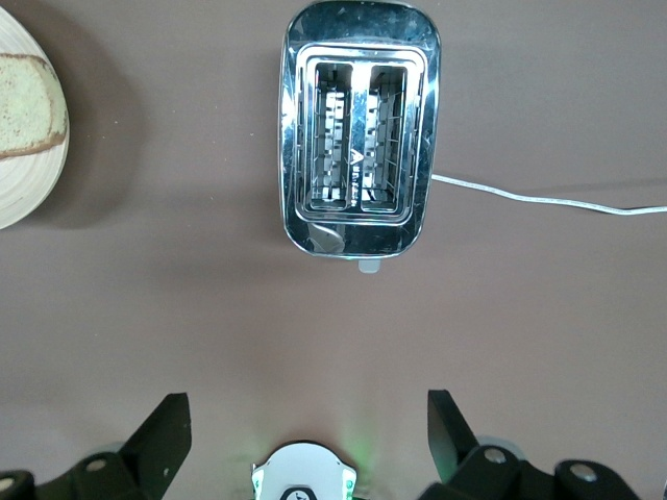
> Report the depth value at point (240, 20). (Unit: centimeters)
52.5 centimeters, roughly.
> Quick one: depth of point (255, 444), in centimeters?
Somewhere near 71.6 centimeters.
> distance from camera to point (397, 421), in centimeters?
Depth: 70.3 centimeters.
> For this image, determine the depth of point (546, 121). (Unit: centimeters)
About 56.1 centimeters.
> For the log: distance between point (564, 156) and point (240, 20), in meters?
Somewhere around 0.486 meters.
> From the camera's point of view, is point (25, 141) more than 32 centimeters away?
yep
